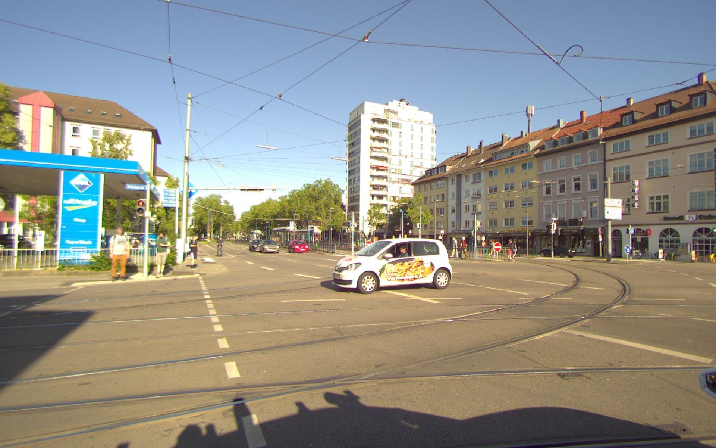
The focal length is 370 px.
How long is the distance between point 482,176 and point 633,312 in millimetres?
60873

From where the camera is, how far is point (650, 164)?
4172 cm

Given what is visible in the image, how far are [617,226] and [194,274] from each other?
49055mm

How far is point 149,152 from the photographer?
57.0m

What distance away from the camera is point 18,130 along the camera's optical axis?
150 feet

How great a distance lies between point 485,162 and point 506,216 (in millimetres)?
9795

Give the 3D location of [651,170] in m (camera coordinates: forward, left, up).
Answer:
(41.68, -33.02, 6.07)

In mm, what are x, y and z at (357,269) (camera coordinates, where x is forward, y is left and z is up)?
(10013, 90, -1128)

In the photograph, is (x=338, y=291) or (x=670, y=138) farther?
(x=670, y=138)

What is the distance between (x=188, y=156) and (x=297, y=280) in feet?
66.7

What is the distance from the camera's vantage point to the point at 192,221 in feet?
97.7

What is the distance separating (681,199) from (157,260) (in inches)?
1921

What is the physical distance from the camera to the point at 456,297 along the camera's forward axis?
9067mm

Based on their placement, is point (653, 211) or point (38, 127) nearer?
point (653, 211)

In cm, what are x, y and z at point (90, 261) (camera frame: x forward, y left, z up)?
(1429, 1052, -129)

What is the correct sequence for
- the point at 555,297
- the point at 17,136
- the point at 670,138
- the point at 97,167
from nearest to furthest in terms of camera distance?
the point at 555,297 < the point at 97,167 < the point at 670,138 < the point at 17,136

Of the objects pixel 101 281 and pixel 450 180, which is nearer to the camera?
pixel 101 281

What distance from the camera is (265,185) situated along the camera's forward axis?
105 ft

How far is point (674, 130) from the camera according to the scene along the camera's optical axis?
3959 cm

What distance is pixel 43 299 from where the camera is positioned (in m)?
8.13

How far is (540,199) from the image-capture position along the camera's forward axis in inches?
2149

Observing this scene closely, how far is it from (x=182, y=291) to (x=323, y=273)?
574 cm

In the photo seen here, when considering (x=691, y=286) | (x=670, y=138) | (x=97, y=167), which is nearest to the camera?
(x=691, y=286)
